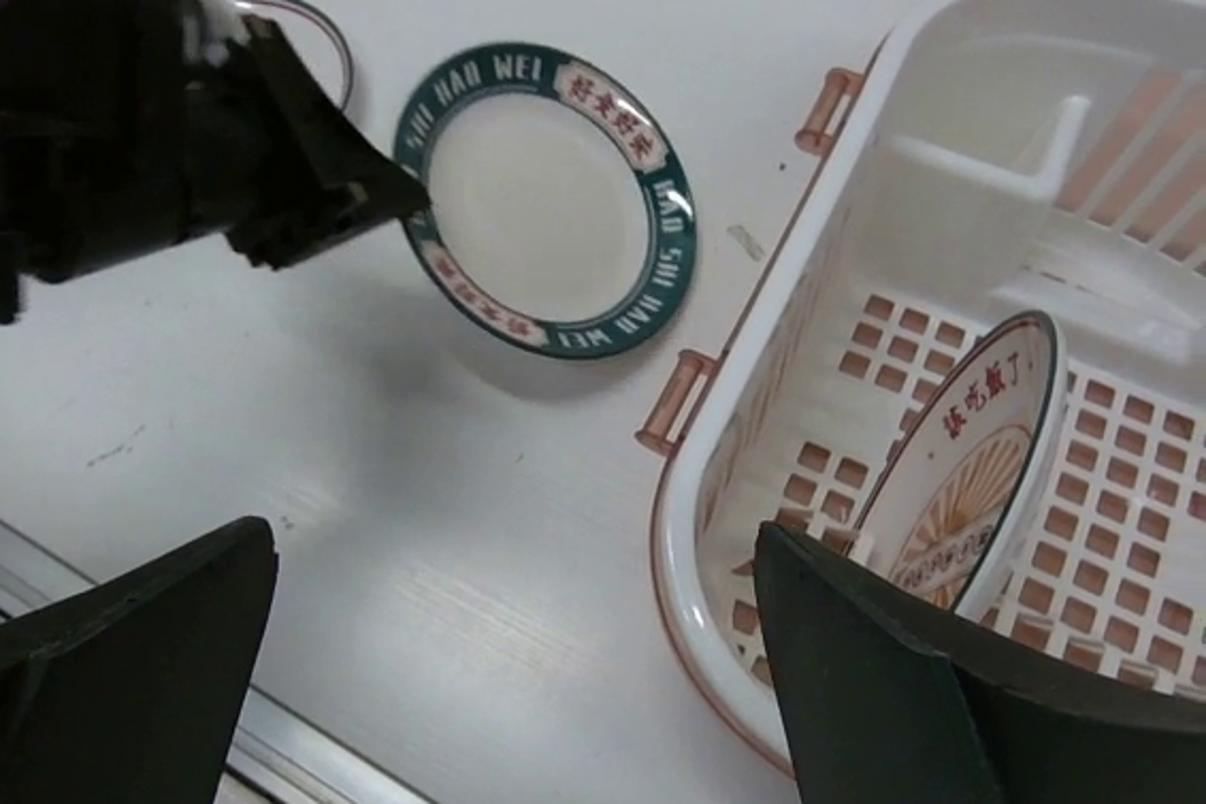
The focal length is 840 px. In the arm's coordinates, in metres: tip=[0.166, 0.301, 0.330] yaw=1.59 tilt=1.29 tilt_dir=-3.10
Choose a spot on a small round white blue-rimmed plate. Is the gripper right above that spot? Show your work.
Small round white blue-rimmed plate: at (546, 195)
Spot straight below the gripper: (593, 713)
Offset right in the picture ≈ -0.019 m
Offset up in the picture ≈ 0.299 m
Picture right, in the arm's axes = (cos(yaw), sin(yaw)) = (cos(1.59), sin(1.59)) = (-0.019, 1.000)
Picture up, in the arm's axes = (-sin(yaw), cos(yaw)) = (-1.000, -0.019)
Move = offset right * picture right + offset up * picture up = -0.019 * (-0.019, 1.000) + 0.299 * (-1.000, -0.019) = (-0.299, -0.025) m
Goal = tip + move = (0.166, 0.301) + (-0.299, -0.025) = (-0.133, 0.276) m
Distance to move = sqrt((-0.299)^2 + (-0.025)^2) = 0.300 m
Lined up (within 0.02 m)? 0.300 >= 0.02, so no
